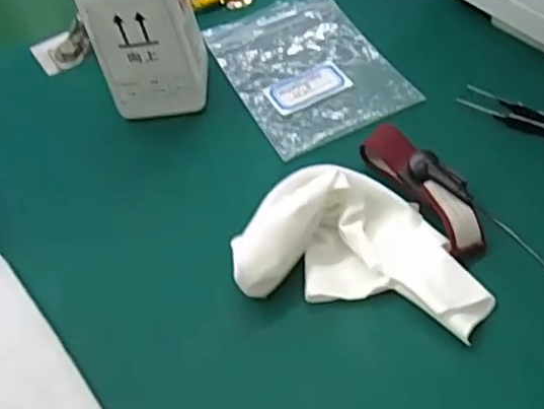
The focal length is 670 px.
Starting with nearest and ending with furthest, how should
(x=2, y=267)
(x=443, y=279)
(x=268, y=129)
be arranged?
1. (x=443, y=279)
2. (x=2, y=267)
3. (x=268, y=129)

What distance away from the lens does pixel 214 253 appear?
1.168ft

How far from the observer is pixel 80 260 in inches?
14.12

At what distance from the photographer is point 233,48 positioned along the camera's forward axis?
45.2 centimetres

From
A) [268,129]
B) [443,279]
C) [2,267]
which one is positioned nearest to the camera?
[443,279]

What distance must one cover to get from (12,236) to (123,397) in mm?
116

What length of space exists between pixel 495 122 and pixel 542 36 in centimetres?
8.0

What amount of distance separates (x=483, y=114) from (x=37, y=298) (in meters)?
0.259

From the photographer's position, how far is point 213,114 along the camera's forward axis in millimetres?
422

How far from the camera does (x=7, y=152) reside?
42.4 centimetres

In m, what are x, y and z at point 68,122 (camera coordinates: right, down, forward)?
(-0.124, -0.051, 0.439)

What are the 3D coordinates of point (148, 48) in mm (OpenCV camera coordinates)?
(-67, -86, 384)

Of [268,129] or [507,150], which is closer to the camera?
[507,150]

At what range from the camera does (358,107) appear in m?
0.405

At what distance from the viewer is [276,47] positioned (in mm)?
450

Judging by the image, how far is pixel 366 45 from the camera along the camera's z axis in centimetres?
44.0

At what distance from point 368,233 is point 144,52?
163 millimetres

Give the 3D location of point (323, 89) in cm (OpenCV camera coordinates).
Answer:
(3.3, -7.2, 42.1)

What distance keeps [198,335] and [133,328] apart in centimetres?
3.1

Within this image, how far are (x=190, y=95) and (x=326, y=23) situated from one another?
0.114 m

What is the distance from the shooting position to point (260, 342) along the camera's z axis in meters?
0.317

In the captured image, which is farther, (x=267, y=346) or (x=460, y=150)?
(x=460, y=150)
